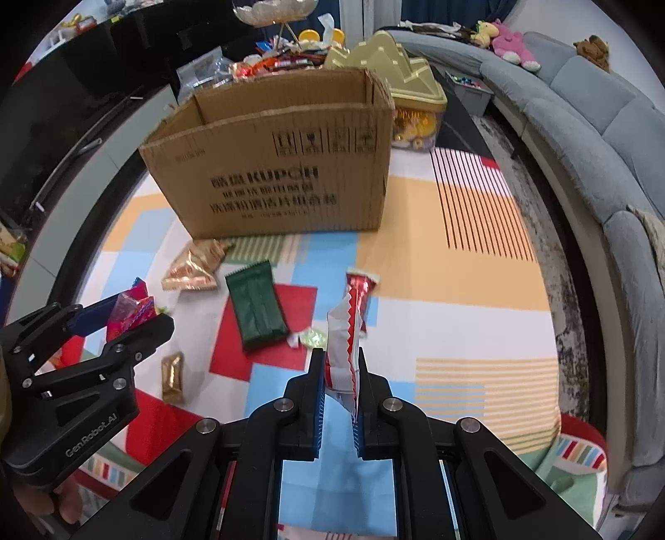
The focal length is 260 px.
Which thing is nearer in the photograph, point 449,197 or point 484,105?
point 449,197

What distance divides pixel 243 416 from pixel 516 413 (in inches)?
10.61

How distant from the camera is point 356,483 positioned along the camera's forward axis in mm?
174

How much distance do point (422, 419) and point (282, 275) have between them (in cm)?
22.8

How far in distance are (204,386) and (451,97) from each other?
80.1cm

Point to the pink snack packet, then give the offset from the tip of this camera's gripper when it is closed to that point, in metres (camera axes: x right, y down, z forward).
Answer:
(131, 312), offset (-0.126, -0.021, -0.010)

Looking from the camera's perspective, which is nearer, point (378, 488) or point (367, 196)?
point (378, 488)

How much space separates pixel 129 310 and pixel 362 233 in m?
0.24

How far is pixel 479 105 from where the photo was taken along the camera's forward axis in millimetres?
1120

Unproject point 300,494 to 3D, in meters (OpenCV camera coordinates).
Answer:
(-0.031, 0.185, 0.169)

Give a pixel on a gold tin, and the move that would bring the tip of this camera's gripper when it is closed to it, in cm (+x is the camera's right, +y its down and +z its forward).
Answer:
[399,79], offset (8.8, -32.8, 13.7)

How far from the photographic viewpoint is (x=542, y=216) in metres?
0.81

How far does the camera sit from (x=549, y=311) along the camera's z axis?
0.23 meters

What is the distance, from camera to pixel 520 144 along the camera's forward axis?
905mm

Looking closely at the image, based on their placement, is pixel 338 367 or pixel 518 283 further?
pixel 518 283

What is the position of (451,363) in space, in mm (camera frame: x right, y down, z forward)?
(109, 74, 219)

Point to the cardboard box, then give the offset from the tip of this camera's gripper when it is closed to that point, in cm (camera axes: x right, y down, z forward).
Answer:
(283, 183), offset (-4.9, -13.0, 8.8)

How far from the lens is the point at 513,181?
90.3 cm

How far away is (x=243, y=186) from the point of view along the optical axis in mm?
217

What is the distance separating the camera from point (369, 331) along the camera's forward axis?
0.24 m
